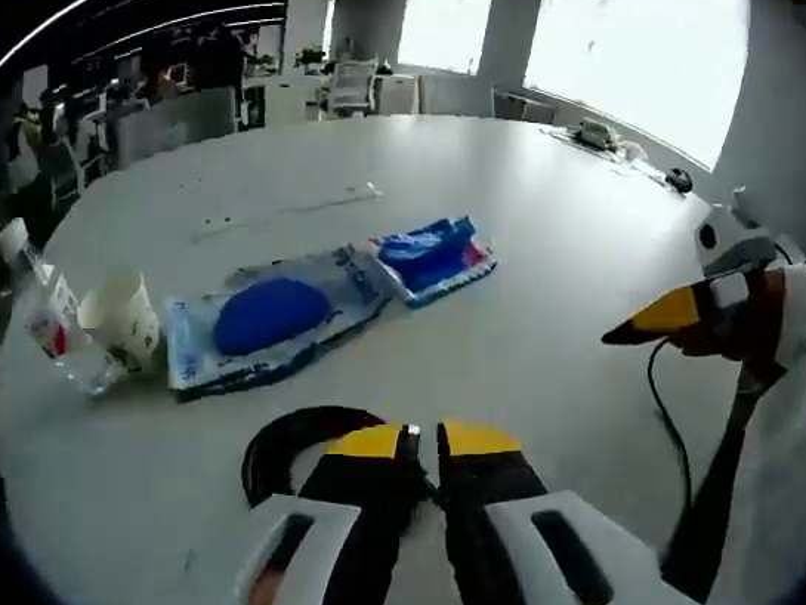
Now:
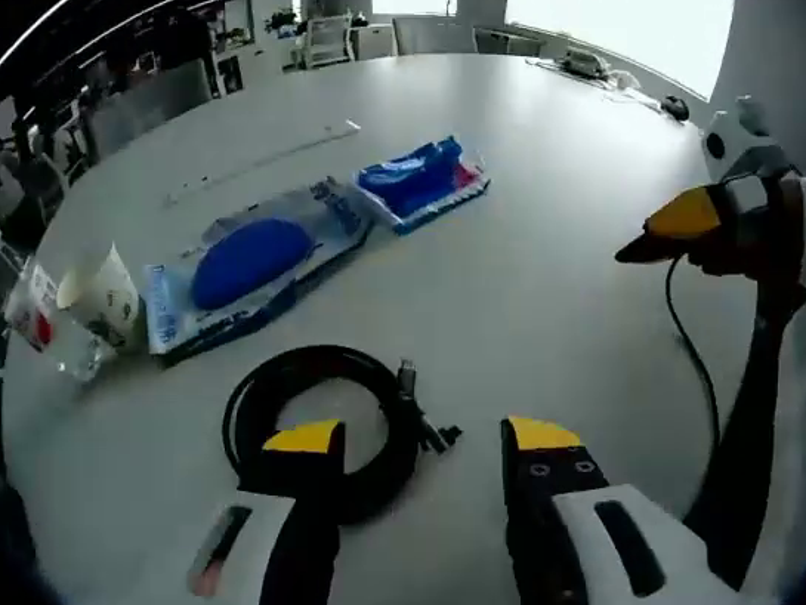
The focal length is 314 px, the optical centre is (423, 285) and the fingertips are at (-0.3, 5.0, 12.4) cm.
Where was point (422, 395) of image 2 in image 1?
[424, 456]
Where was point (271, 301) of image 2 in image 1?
[292, 359]
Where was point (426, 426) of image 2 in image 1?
[429, 485]
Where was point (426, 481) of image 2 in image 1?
[426, 526]
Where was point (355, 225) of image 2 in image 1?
[372, 297]
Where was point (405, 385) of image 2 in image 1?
[411, 446]
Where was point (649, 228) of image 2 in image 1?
[634, 327]
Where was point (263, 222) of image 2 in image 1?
[286, 281]
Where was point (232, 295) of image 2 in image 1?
[254, 345]
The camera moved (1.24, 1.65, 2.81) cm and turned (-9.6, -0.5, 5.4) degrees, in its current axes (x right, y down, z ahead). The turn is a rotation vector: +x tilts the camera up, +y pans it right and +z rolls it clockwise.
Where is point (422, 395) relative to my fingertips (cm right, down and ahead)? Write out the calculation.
Match in image 1: (424, 456)
Lens distortion: too large to triangulate
Estimated depth ≈ 17.7 cm
Right of the camera ≈ 0.0 cm
Down from the camera ≈ 6.5 cm
Offset = (right, down, depth) − fingertips = (0.0, 6.5, 17.7) − (-0.3, 5.0, 12.4) = (0.3, 1.5, 5.3) cm
Between the fingers? no
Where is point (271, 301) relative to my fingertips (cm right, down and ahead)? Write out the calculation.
Match in image 1: (292, 359)
Lens distortion: too large to triangulate
Estimated depth ≈ 20.6 cm
Right of the camera ≈ -10.9 cm
Down from the camera ≈ 1.1 cm
Offset = (right, down, depth) − fingertips = (-10.9, 1.1, 20.6) − (-0.3, 5.0, 12.4) = (-10.6, -3.9, 8.2) cm
Between the fingers? no
